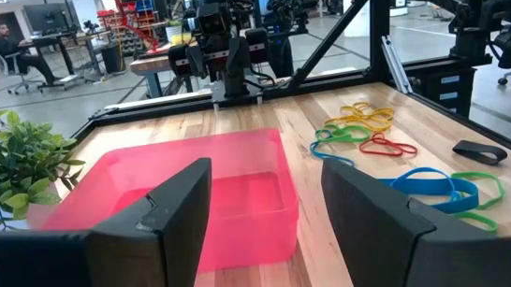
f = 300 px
Question: how much further forward from the jaw tips to the black strap
A rough figure will do.
Answer: 273mm

Question: Forward gap along the gripper's axis between gripper tips and the pink bin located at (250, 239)? A rough figure will do.
Answer: 131mm

Question: Is the fingertip distance to the potted plant located at (13, 157) shorter than 280mm? (yes/no)
Answer: no

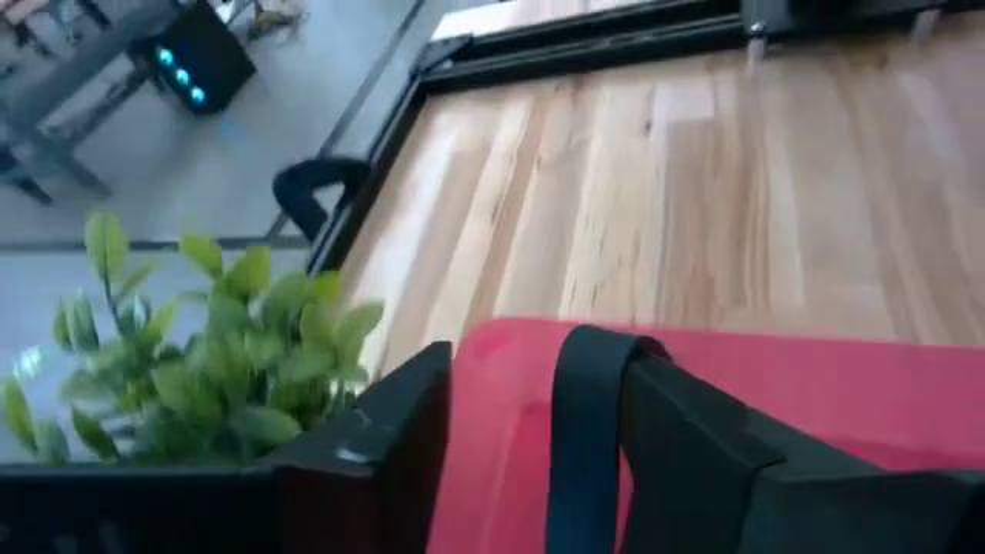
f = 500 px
Question: how much further forward from the jaw tips to the green potted plant
A rough figure will do.
Answer: 45mm

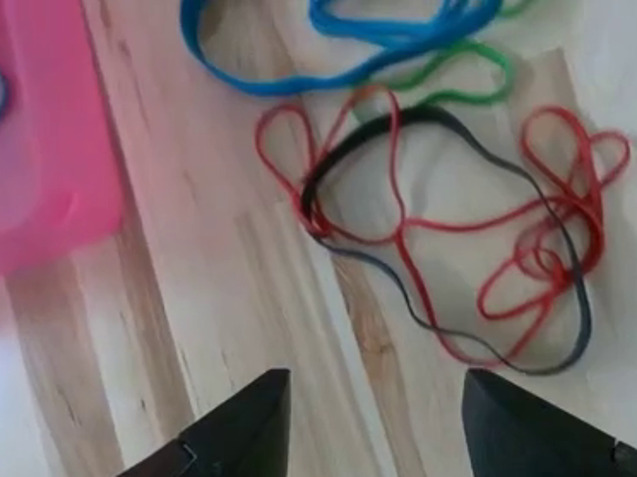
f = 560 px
Question: how much further forward from the jaw tips to the black strap located at (423, 115)
A rough figure will do.
Answer: 163mm

